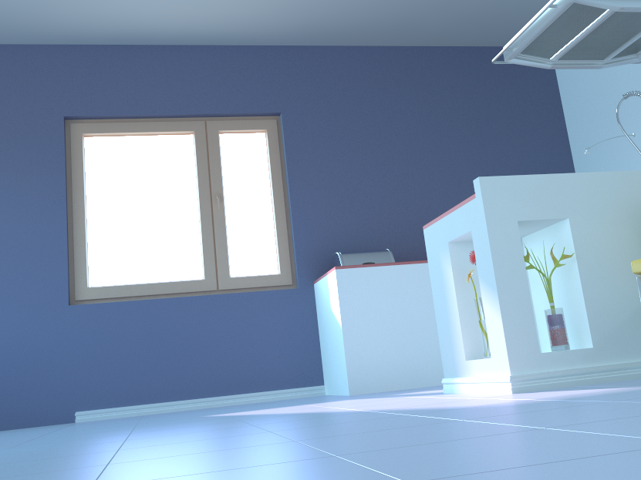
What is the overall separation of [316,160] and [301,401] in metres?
1.76

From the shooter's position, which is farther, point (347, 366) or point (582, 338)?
point (347, 366)

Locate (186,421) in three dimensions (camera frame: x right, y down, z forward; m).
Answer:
(-0.57, 0.77, 2.90)

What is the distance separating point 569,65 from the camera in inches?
138

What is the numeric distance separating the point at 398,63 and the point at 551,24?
207 centimetres

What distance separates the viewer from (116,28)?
4.47 meters

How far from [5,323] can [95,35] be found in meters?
1.97

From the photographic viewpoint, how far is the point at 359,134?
4.95 m

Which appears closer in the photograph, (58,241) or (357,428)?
(357,428)

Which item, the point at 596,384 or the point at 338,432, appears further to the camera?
the point at 596,384

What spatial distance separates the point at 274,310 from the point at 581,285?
7.71ft

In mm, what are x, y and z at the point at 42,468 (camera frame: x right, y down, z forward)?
(-584, 481, 1437)

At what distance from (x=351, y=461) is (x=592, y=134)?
4.58m

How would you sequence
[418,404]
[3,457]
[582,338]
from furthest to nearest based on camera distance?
1. [582,338]
2. [418,404]
3. [3,457]

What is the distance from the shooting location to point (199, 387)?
4.33m

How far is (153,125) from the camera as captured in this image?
15.3 ft

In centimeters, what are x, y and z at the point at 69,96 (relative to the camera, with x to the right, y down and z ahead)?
(-168, -96, 453)

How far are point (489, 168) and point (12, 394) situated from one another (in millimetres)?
3585

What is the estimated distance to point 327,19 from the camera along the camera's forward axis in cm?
467

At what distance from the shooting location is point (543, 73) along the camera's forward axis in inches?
213

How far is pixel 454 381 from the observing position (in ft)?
9.46

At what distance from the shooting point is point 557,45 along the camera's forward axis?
333 cm

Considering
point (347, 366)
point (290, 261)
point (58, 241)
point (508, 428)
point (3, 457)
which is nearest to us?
point (508, 428)
